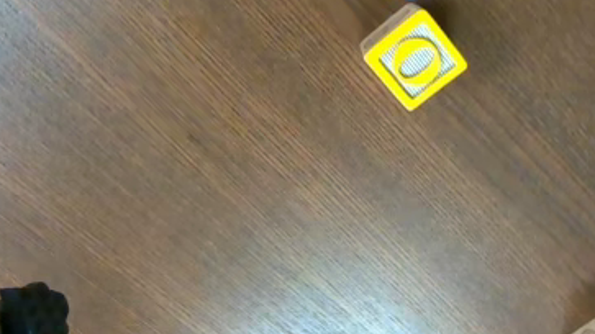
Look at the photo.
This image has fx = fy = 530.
i need the depth for the yellow cube at [413, 58]
1: 442 mm 2: 2064 mm 3: 955 mm 4: 204 mm
4

What's the z-distance of the spot at pixel [282, 321] from the camera?
1: 157 mm 2: 292 mm
2

Now find how far the yellow cube at [413, 58] is from the spot at pixel [528, 298].
1: 152 mm 2: 97 mm
1

How far is the spot at pixel [223, 316] from me, looking through this camera?
1: 293 mm 2: 193 mm 3: 127 mm
1

How far off is the spot at pixel [84, 284] from whoever took this picture?
1: 292 mm 2: 163 mm
1

From the spot at pixel [223, 316], how far is the spot at pixel [282, 321]?
1: 59 mm 2: 32 mm
2

I want to know how far the spot at pixel [113, 94] is from the camera.
1: 170 mm 2: 252 mm
2

